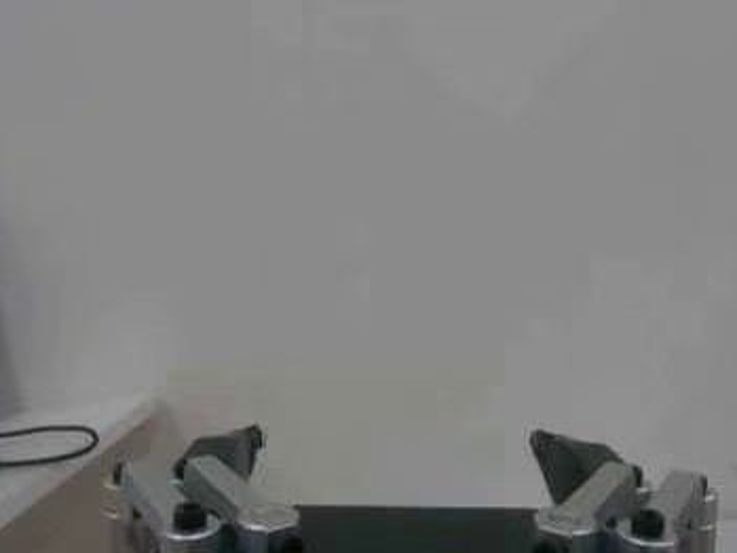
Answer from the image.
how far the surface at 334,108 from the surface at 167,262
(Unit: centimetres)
approx. 21.5 cm
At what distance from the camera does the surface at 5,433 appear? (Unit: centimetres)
approx. 58.2 cm
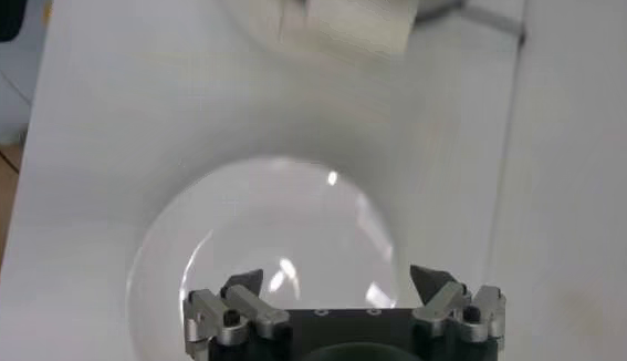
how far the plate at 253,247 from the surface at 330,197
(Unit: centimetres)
approx. 10.6 cm
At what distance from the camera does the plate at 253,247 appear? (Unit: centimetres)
approx. 42.0 cm
